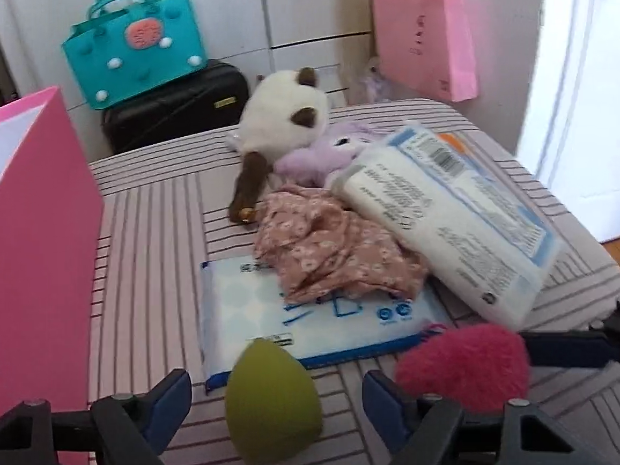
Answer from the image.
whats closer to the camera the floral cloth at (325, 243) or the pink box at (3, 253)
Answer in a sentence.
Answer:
Pretty sure it's the pink box.
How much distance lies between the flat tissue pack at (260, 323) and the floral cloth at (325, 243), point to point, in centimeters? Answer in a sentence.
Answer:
The distance is about 5.1 cm.
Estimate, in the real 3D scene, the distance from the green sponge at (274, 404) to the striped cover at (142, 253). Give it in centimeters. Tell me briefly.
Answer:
Roughly 15.9 cm in a straight line.
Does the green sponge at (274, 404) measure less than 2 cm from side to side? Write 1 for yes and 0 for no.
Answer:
0
